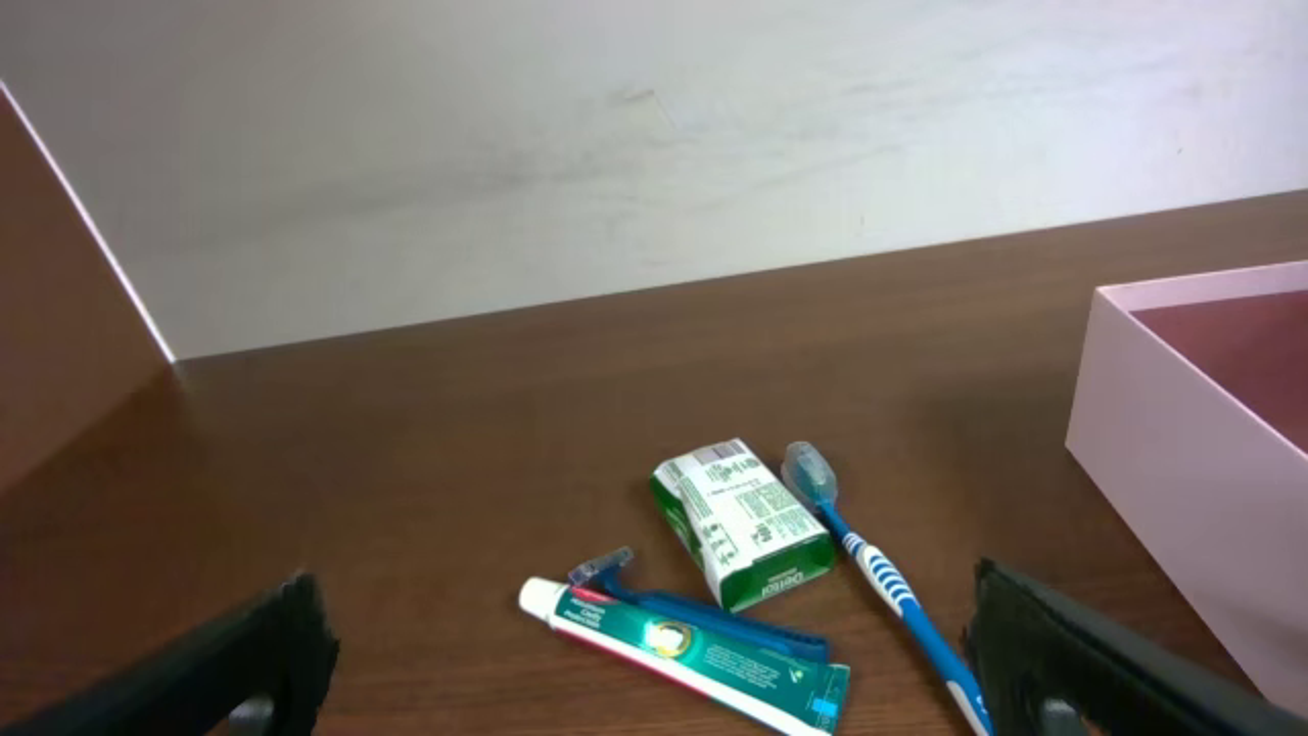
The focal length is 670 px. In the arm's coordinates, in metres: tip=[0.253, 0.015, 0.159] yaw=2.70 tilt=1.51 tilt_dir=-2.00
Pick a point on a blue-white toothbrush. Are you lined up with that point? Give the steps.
Blue-white toothbrush: at (806, 471)
Going straight down, the gripper lands: below the picture
Gap right in the picture: about 0.054 m
Gap up in the picture: about 0.206 m
Picture right, in the arm's axes = (cos(yaw), sin(yaw)) = (cos(2.70), sin(2.70)) = (-0.904, 0.427)
Picture up, in the arm's axes = (-sin(yaw), cos(yaw)) = (-0.427, -0.904)
Move = gap right * picture right + gap up * picture up = 0.054 * (-0.904, 0.427) + 0.206 * (-0.427, -0.904) = (-0.137, -0.163) m
Goal = tip + move = (0.253, 0.015) + (-0.137, -0.163) = (0.116, -0.148) m
Length of the move = sqrt((-0.137)^2 + (-0.163)^2) = 0.213 m
Lined up (within 0.02 m)? 0.213 >= 0.02, so no
